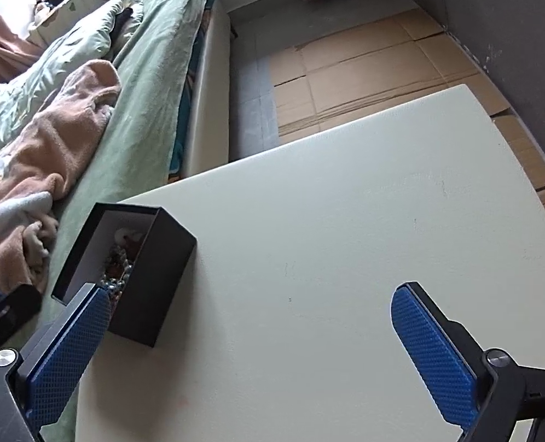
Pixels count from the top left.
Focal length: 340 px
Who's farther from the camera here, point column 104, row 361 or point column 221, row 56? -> Point column 221, row 56.
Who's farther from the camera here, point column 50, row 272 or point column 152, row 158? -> Point column 152, row 158.
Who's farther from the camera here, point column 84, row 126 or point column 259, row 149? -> Point column 259, row 149.
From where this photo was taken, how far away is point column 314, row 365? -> 22.1 cm.
